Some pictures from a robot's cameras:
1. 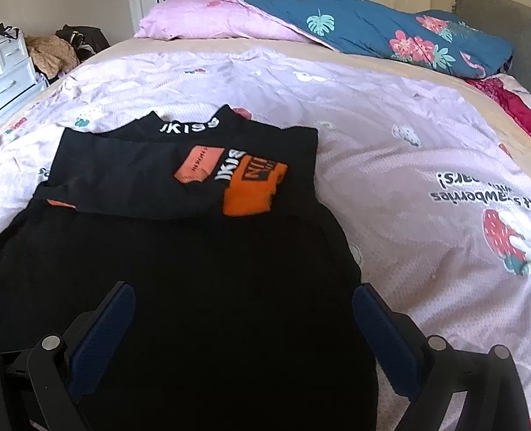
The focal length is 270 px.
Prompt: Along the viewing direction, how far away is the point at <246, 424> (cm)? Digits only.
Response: 13.6

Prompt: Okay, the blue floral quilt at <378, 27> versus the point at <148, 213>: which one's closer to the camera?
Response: point at <148, 213>

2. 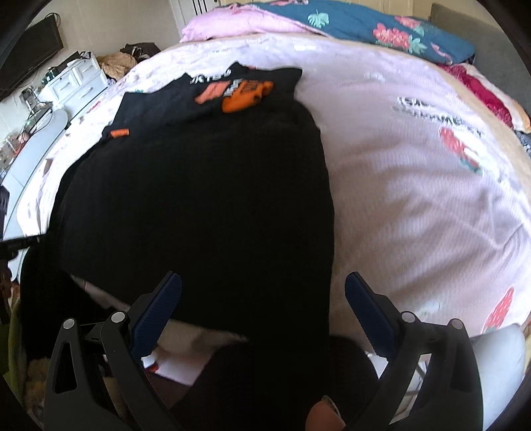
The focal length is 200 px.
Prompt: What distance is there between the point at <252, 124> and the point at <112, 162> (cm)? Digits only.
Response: 20.9

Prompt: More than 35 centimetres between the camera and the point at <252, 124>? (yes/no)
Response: No

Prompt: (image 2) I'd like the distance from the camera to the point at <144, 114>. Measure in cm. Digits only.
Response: 29.3

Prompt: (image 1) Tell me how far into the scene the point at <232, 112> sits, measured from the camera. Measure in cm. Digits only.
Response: 39.6

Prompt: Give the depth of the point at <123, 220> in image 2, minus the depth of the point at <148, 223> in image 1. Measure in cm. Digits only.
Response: -7.4

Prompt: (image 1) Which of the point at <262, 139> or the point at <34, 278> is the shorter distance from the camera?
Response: point at <34, 278>

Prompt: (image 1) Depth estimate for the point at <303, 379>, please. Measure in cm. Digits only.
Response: 15.4

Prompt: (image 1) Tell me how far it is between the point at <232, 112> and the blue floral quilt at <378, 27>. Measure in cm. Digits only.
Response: 81.7

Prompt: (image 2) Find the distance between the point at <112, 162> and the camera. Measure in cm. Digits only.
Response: 22.8

